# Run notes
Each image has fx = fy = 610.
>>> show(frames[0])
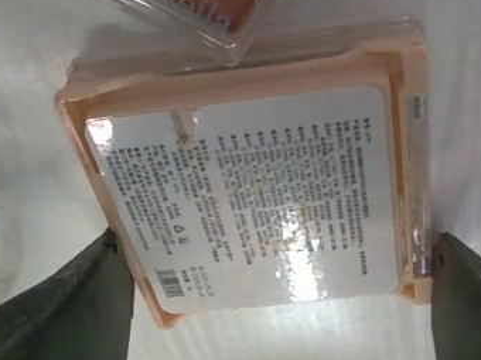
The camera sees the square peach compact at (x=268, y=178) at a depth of 117 mm.
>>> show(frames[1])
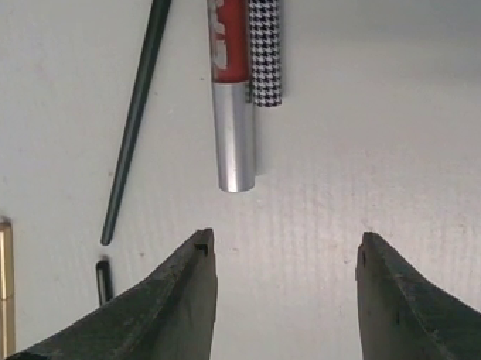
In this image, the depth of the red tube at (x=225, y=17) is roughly 195 mm.
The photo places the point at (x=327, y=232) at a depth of 219 mm.
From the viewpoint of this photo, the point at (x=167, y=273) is 117 mm away.
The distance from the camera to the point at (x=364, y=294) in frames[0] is 137 mm.
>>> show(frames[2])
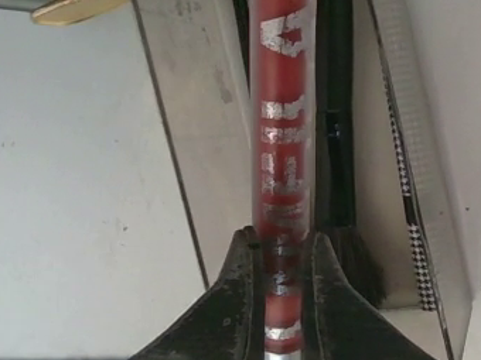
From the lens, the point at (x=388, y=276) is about 234 mm away.
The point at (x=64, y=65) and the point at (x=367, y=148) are 153 mm apart.
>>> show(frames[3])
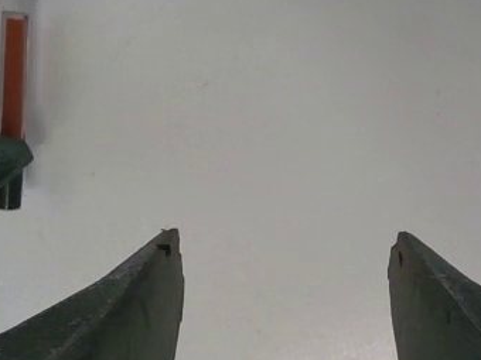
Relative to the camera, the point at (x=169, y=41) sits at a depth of 287 mm.
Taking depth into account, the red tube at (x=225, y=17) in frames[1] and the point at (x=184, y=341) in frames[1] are 121 mm apart.
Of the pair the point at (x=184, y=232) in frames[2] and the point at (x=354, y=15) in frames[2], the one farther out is the point at (x=184, y=232) in frames[2].
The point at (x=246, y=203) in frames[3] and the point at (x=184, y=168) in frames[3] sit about 37 mm from each other.
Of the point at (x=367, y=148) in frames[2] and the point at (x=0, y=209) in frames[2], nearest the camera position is the point at (x=367, y=148) in frames[2].
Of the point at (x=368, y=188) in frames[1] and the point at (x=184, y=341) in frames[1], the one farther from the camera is the point at (x=368, y=188) in frames[1].
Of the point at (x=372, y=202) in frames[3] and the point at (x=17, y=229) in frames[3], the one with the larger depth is the point at (x=17, y=229) in frames[3].
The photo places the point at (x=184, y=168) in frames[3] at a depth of 296 mm.
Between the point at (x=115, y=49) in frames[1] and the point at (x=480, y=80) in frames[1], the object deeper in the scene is the point at (x=115, y=49) in frames[1].
